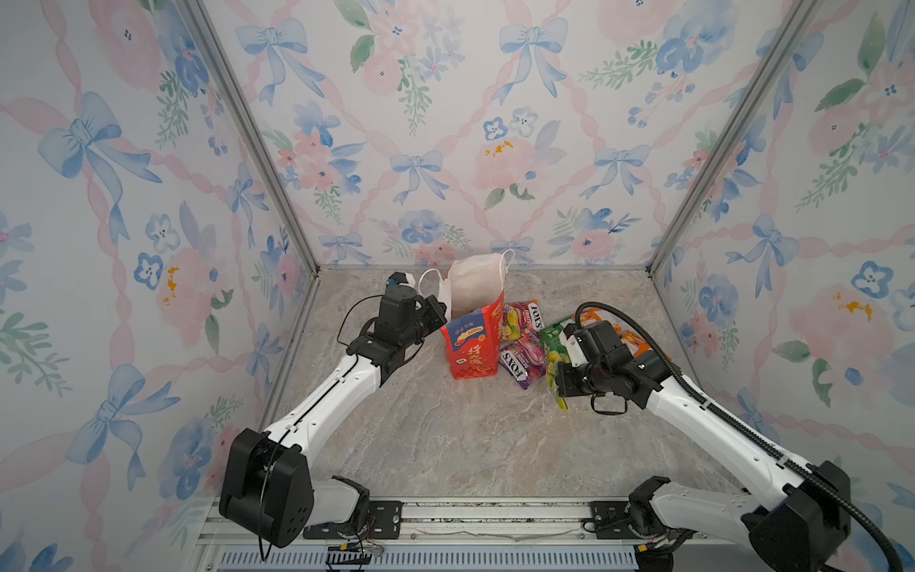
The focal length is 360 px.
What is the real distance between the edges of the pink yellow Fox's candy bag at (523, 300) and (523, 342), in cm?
13.6
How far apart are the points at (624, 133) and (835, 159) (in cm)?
41.8
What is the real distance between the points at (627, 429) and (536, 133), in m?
0.786
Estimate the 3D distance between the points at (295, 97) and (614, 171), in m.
0.849
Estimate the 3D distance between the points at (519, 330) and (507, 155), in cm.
48.9
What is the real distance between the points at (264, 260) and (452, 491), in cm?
77.5
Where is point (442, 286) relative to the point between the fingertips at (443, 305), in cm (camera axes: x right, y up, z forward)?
-0.3, 4.4, 1.6
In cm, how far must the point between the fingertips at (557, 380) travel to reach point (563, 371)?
11.0
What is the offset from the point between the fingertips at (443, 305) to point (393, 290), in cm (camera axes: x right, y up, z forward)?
-7.9, 2.7, -18.9
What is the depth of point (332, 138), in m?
0.931
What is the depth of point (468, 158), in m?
0.975
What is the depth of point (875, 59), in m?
0.593
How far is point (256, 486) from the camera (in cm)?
43.9
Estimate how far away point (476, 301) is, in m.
1.020
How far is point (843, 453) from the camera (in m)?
0.637
